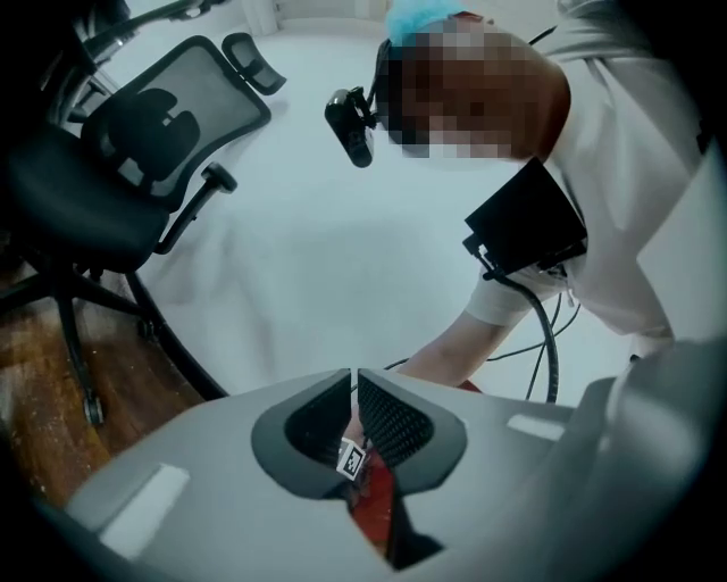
[request] Which lies at a shorter distance from the camera: the spot at pixel 374,227 or the spot at pixel 232,413?
[reply] the spot at pixel 232,413
[request] So how far away from us is the spot at pixel 320,210 in this picture?
[reply] about 0.417 m
[request] What depth would a depth sensor at the camera report for the spot at pixel 340,232?
[reply] about 0.416 m
[request] I want to know how far the spot at pixel 374,227 is from the spot at pixel 369,357.
[reply] about 0.326 m
